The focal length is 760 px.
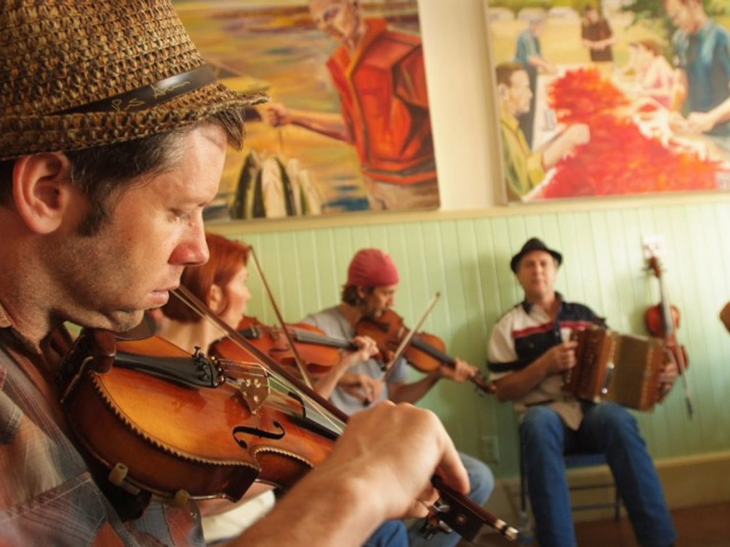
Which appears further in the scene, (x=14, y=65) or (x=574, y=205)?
(x=574, y=205)

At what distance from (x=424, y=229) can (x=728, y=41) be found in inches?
75.3

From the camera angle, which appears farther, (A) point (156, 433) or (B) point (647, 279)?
(B) point (647, 279)

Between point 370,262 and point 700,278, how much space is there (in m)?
1.84

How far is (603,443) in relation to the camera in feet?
10.1

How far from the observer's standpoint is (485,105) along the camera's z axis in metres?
3.79

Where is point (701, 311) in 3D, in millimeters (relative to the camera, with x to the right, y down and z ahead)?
(1730, 198, 3870)

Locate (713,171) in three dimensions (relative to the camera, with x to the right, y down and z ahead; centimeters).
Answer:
(178, -52, 385)

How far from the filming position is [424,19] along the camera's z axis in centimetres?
376

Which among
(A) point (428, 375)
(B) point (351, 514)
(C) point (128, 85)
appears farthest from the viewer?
(A) point (428, 375)

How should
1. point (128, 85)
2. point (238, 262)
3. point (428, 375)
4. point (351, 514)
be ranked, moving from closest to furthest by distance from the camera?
point (351, 514) → point (128, 85) → point (238, 262) → point (428, 375)

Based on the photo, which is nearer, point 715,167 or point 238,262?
point 238,262

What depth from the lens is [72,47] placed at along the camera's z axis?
0.71m

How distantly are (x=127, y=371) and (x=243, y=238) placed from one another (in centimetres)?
266

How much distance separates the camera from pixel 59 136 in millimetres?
697

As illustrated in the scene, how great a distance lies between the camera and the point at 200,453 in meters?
0.83

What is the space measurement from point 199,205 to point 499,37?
10.6ft

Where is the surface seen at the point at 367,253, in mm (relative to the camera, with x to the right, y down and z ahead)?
(10, -85, 3283)

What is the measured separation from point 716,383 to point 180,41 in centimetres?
374

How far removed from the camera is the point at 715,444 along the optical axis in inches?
151

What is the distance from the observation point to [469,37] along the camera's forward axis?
3.80 metres

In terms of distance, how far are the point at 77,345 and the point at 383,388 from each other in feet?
7.83

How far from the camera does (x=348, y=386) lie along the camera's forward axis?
9.77 ft
